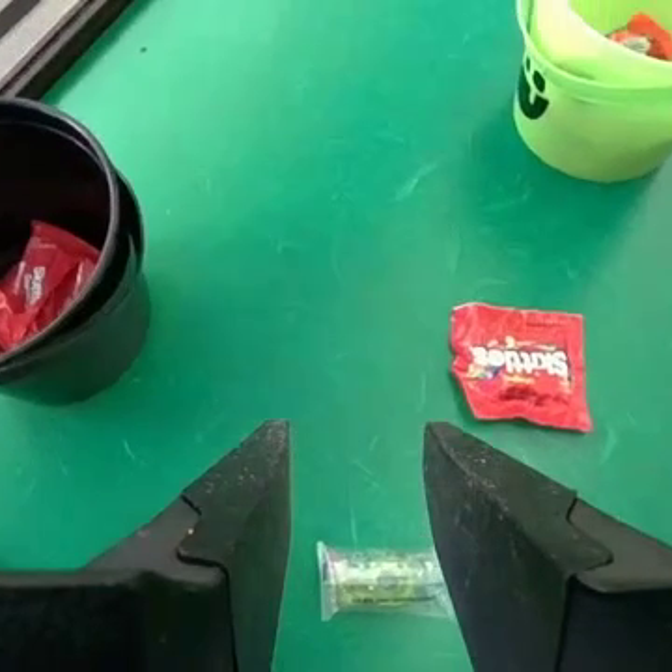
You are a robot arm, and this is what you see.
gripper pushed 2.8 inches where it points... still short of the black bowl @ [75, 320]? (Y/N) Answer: Y
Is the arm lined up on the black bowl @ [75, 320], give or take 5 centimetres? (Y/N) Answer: N
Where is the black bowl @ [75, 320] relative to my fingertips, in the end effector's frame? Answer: left by 4.4 inches / down by 1.1 inches / forward by 6.3 inches
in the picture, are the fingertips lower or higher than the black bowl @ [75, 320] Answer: lower
